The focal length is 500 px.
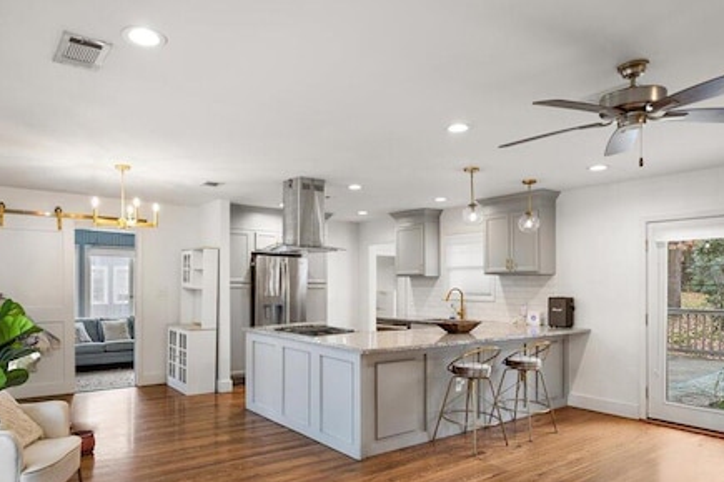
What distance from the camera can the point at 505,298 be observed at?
6.63 metres

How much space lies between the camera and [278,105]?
3177mm

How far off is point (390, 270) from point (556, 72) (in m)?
7.92

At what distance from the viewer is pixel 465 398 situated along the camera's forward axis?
15.6 feet

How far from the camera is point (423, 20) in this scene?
2222mm

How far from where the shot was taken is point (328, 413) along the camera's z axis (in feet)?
13.7

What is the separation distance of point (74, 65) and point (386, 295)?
321 inches

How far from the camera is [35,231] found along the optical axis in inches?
225

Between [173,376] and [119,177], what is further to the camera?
[173,376]

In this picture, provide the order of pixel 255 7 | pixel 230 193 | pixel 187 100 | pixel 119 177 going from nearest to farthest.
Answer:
pixel 255 7
pixel 187 100
pixel 119 177
pixel 230 193

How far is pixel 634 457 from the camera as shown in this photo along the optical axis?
4.12 metres

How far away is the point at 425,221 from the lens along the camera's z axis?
740cm

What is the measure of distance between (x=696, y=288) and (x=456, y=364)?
2.66 m

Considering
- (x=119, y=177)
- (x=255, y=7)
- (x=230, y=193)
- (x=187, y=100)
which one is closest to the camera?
(x=255, y=7)

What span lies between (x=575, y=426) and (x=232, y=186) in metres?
4.43

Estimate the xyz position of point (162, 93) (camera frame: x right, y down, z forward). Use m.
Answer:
(-1.19, -0.86, 2.93)

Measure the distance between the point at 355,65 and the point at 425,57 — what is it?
13.8 inches

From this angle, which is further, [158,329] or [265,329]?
[158,329]

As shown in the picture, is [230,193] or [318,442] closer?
[318,442]

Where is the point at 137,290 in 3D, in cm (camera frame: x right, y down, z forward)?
(-302, 66, 637)

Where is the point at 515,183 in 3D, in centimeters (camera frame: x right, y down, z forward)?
(165, -60, 566)

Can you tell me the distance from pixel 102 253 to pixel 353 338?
6622 mm

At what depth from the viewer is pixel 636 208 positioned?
5547 mm
